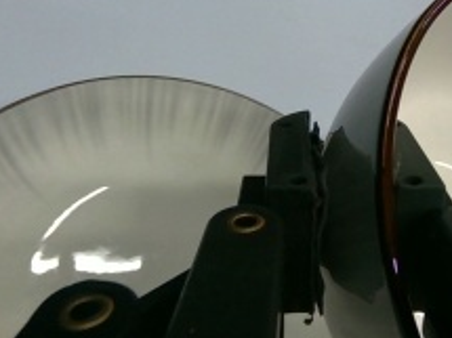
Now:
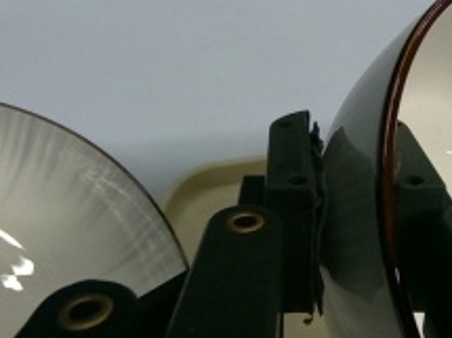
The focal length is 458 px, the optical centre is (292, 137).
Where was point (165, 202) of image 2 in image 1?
hidden
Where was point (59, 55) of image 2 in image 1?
[266, 71]
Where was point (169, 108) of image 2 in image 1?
hidden
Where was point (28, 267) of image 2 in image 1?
hidden
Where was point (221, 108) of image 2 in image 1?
hidden
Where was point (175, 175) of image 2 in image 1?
hidden
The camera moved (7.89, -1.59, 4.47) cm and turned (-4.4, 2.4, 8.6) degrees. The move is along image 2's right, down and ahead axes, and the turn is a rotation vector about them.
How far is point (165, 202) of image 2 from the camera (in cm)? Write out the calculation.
In image 1: hidden, so can't triangulate
Depth by eye ≈ 18.3 cm
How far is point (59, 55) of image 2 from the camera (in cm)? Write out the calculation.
In image 1: (266, 71)
Lens distortion: small
With the camera's turn undone = (266, 71) rotated by (4.4, -2.4, -8.6) degrees = (234, 41)
Parallax in x = 234 - 59 = 175 px
Pixels from centre = 234 - 292 = -58 px
Depth = (focal length * move right - pixels from centre * move ahead) / parallax = (458 * 7.89 - (-58) * 4.47) / 175 = (3613.62 - (-259.26)) / 175 = 3872.88 / 175 = 22.1 cm
